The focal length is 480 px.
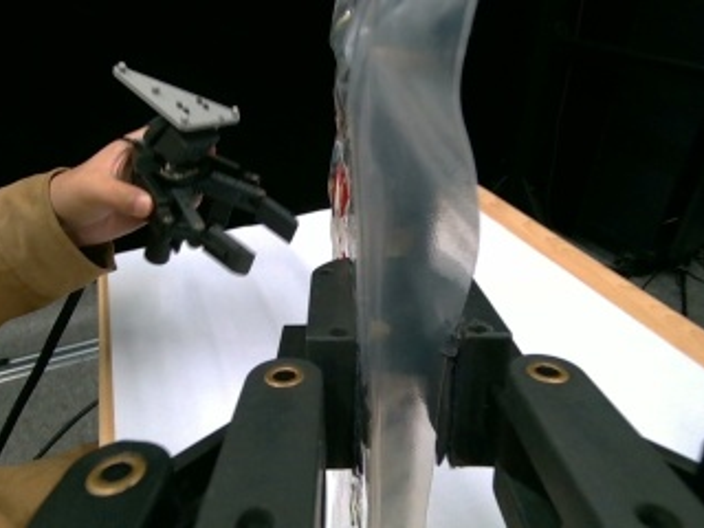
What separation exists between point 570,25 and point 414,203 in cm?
161.3

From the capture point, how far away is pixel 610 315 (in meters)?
0.506

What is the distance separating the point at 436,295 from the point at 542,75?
63.41 inches

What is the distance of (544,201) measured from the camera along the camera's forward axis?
169.0cm

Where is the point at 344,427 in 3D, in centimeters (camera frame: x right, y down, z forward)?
(-0.1, 2.8, 8.2)

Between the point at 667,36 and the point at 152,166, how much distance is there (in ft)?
4.932

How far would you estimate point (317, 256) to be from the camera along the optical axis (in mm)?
602

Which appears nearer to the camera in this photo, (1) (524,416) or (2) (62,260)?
(1) (524,416)

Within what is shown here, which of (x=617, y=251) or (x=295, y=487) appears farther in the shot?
(x=617, y=251)

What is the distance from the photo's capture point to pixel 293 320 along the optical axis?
0.504 metres

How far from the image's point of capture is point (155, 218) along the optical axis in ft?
1.199

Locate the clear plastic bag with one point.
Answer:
(408,166)

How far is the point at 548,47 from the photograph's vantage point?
141.9 cm

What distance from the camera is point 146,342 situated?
0.479 meters

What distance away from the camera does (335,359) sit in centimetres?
7.9

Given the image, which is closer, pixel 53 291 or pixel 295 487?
pixel 295 487

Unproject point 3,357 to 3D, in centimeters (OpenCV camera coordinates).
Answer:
(-102.0, 27.4, 137.4)

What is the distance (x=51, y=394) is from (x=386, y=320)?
1.481 metres
